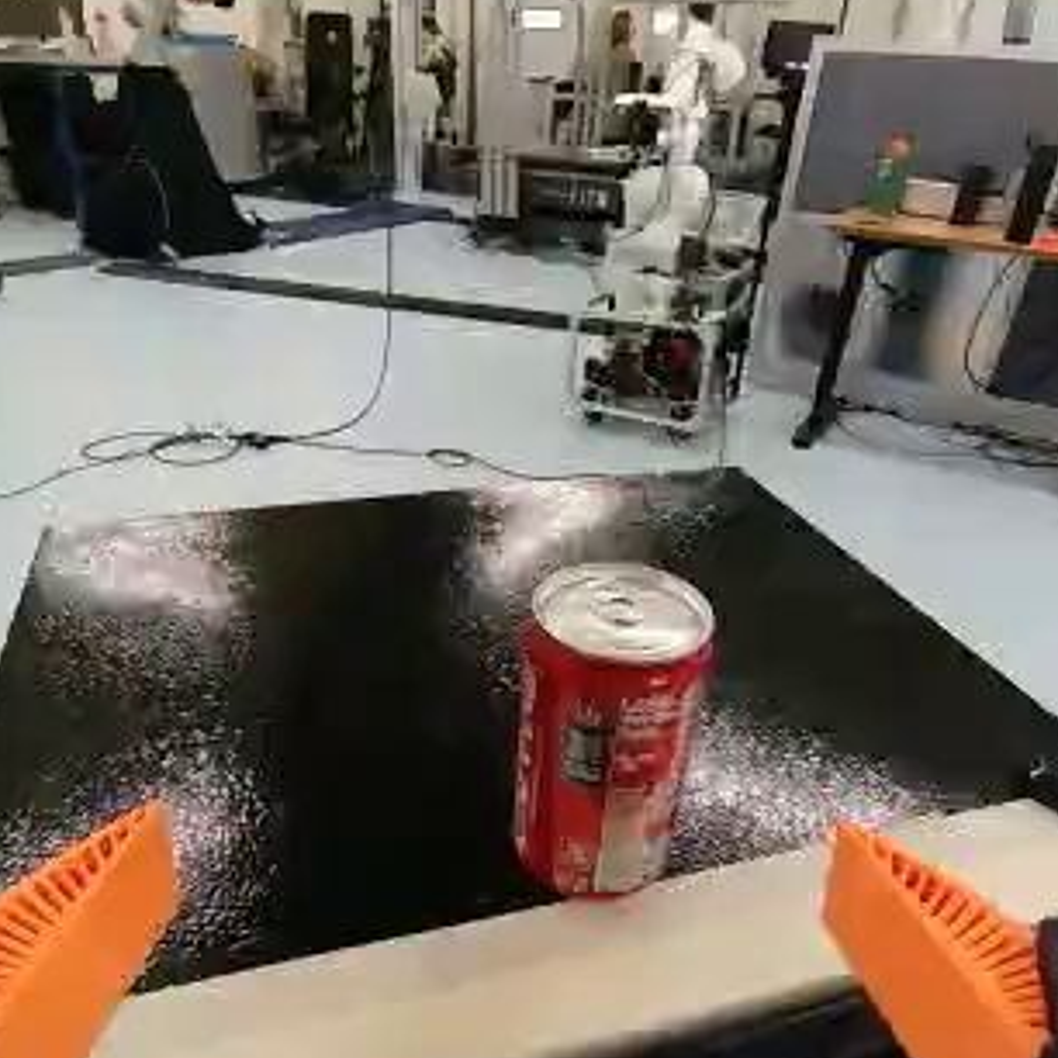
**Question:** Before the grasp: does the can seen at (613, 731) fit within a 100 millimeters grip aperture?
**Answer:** yes

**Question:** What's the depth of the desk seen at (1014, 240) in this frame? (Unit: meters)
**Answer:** 2.469 meters

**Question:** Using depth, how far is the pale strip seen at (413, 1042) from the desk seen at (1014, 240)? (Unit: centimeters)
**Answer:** 302.9 centimeters

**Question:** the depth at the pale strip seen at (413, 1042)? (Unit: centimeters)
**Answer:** 24.7 centimeters

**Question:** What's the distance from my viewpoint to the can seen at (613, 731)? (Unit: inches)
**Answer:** 9.5 inches

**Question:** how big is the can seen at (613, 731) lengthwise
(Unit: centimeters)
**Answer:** 11.3 centimeters

